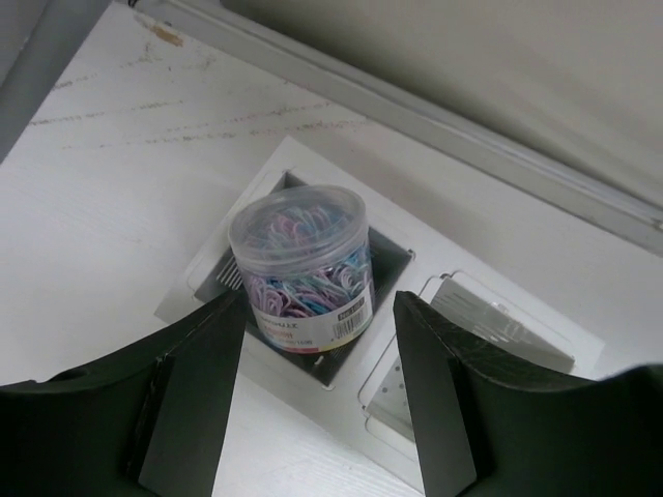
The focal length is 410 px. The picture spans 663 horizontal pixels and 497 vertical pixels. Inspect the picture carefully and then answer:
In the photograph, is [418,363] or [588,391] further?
[418,363]

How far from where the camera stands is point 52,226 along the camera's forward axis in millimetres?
313

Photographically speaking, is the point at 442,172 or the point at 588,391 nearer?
the point at 588,391

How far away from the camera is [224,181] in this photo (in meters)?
0.329

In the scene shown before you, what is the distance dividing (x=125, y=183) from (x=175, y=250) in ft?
0.225

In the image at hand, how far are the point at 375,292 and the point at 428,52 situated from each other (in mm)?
237

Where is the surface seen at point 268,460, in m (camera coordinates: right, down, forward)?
(-0.048, 0.151, 0.295)

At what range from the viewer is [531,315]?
0.196m

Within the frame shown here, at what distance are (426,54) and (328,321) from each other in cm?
26.6

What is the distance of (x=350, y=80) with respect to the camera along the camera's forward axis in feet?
1.215

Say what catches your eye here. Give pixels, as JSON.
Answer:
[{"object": "clear flat box", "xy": [488, 320]}]

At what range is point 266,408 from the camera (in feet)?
0.989

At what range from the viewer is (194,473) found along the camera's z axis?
0.317 ft

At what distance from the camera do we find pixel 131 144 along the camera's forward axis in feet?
1.079

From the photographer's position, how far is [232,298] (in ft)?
0.442

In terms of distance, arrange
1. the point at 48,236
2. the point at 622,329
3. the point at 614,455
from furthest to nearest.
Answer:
the point at 622,329
the point at 48,236
the point at 614,455

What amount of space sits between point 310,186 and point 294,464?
0.212 meters

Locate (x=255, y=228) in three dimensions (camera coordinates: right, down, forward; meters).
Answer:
(-0.035, -0.012, 0.180)
